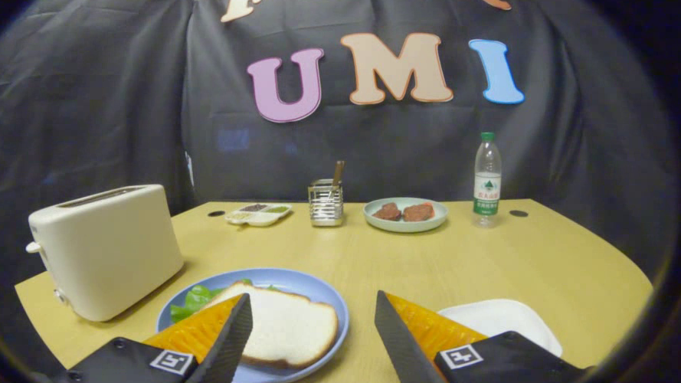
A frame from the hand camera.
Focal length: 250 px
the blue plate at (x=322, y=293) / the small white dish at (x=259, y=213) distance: 492 mm
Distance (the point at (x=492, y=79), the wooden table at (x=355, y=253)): 887 mm
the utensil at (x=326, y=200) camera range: 621 mm
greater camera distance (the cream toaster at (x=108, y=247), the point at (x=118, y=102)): The point at (x=118, y=102)
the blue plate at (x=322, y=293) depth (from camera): 284 mm
